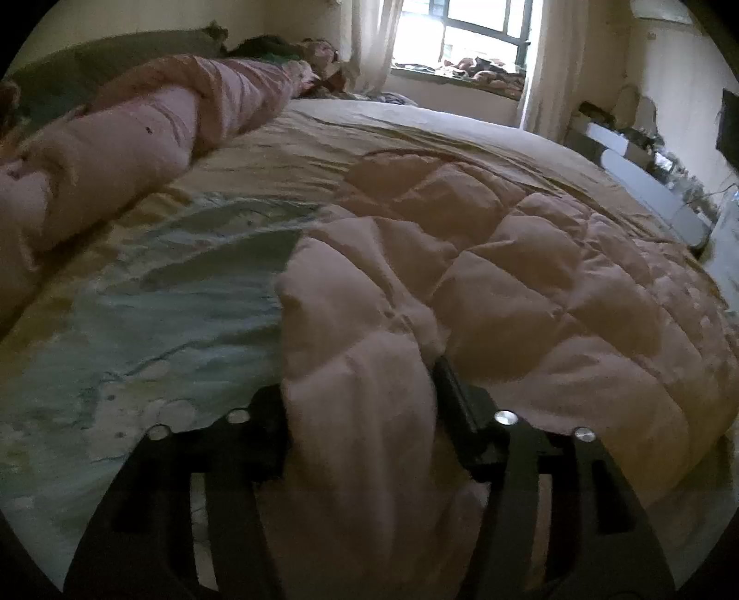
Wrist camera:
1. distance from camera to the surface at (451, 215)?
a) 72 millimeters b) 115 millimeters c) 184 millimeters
c
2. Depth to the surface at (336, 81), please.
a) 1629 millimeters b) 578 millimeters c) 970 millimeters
a
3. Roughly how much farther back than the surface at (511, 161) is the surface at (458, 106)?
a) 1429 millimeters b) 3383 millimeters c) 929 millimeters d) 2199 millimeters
a
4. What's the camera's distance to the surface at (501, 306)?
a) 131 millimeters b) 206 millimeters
a
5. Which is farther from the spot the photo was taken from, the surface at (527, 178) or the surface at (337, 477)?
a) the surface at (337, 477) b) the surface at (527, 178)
b
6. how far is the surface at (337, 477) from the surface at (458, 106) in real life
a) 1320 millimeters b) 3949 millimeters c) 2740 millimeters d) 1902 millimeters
c
